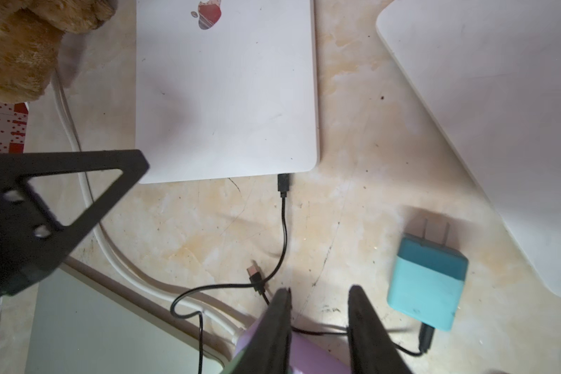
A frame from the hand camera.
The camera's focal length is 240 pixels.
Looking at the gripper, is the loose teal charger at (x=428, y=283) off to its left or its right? right
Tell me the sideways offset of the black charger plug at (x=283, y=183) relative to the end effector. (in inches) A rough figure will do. left by 1
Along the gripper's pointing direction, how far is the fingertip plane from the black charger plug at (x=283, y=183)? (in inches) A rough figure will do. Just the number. 5
